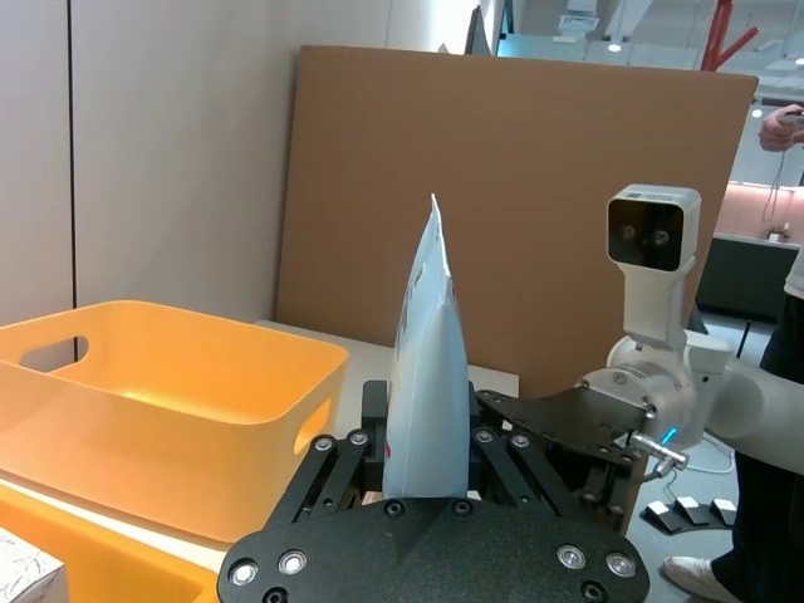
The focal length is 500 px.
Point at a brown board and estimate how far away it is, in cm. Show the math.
Pixel: (503, 187)
Endpoints: (500, 370), (526, 60)
Size in pixels = √((526 − 500)² + (370 − 60)²) = 311 px
Actual size ≈ 50.5 cm
Distance = focal length × actual size / size in pixels = 500 × 50.5 / 311 = 81.2 cm
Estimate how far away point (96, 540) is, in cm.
28.5
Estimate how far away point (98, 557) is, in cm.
28.5
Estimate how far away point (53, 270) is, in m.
0.50
